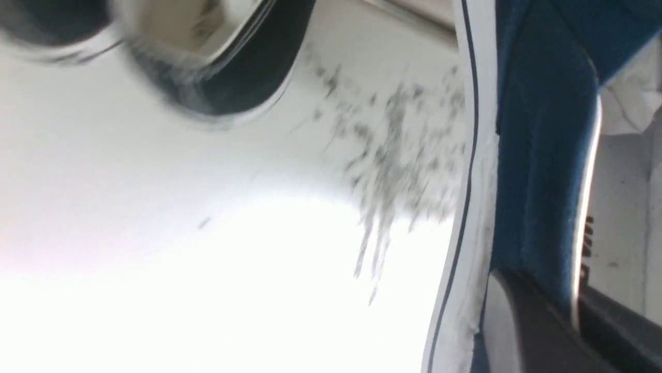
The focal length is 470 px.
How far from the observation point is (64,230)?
0.287 m

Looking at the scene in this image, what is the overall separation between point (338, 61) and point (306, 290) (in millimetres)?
152

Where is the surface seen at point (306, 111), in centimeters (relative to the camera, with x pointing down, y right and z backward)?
(-5.5, -2.2, -30.8)

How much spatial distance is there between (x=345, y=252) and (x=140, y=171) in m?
0.140

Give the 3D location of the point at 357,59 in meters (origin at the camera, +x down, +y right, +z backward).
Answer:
(-0.091, 0.011, -0.313)

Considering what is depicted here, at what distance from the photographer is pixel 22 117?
284 mm

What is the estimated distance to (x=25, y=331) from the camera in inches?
11.20

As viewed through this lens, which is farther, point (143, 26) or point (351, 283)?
point (351, 283)

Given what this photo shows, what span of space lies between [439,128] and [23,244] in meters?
0.272

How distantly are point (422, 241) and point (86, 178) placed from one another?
0.712ft

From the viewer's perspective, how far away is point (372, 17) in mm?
315

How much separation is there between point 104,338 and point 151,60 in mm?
208

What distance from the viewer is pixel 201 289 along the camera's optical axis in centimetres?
29.8

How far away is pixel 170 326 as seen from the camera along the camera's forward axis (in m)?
0.296

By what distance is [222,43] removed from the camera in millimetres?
160

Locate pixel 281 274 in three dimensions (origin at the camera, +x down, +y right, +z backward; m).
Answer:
(0.052, -0.039, -0.305)

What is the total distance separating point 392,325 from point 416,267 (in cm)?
4.2

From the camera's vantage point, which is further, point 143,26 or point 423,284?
point 423,284

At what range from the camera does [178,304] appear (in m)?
0.296

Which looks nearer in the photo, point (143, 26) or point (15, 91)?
point (143, 26)

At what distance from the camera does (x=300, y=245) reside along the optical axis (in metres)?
0.307
